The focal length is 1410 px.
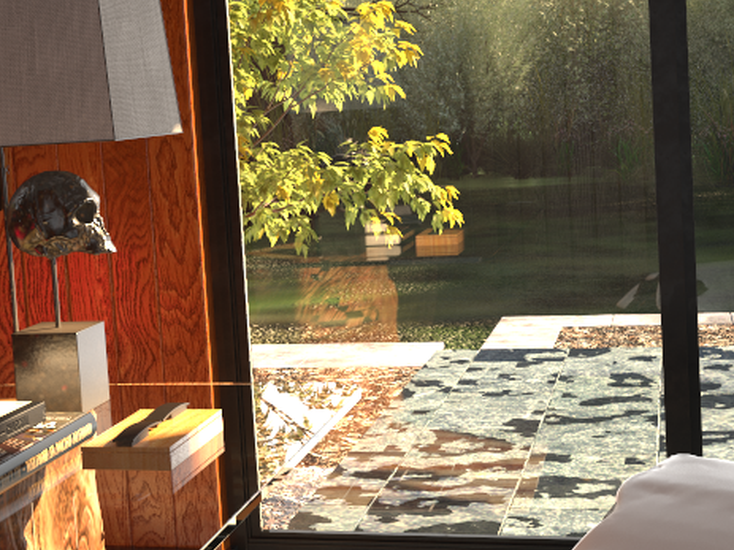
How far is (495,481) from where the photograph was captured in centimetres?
338

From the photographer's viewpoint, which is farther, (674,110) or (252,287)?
(252,287)

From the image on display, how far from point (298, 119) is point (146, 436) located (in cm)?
148

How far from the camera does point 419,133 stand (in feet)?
10.8

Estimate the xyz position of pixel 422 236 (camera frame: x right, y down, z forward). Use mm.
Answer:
(129, -90, 3330)

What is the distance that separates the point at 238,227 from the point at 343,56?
488mm

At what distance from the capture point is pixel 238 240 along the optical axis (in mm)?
3423

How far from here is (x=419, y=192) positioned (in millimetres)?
3318

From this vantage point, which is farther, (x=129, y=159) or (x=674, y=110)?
(x=129, y=159)

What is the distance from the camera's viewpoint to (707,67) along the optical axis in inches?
126

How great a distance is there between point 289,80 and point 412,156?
0.35m

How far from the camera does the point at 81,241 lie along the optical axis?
2.32 m

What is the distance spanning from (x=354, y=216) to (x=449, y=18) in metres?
0.52

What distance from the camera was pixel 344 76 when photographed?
3317 mm

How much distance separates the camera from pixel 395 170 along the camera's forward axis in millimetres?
3322

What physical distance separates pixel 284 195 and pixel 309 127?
18cm

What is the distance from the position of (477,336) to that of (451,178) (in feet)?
1.24

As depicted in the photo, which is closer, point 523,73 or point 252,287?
point 523,73

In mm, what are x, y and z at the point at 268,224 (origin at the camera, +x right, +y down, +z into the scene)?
(-239, -124, 3405)

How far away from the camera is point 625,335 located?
10.7 feet

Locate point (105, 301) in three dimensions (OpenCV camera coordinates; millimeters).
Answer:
(-645, 66, 3435)
